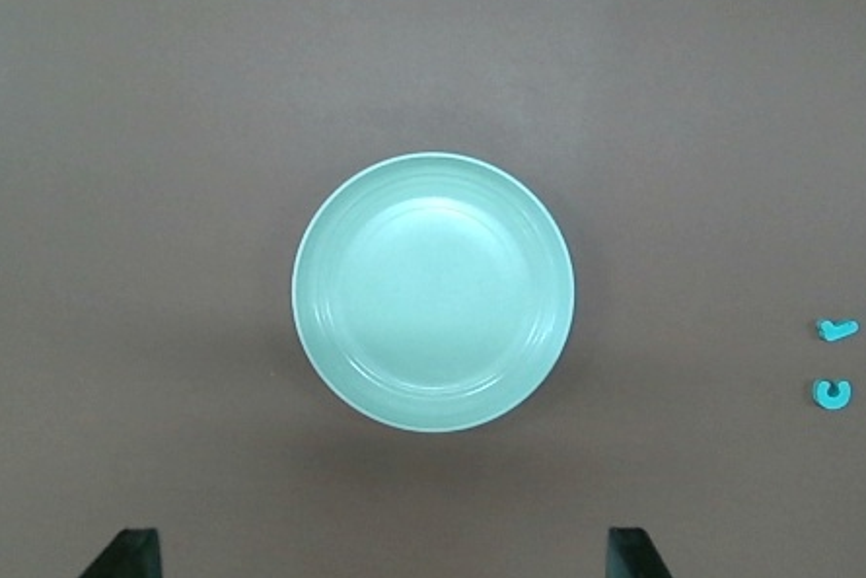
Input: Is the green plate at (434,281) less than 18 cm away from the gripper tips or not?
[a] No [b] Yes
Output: [a]
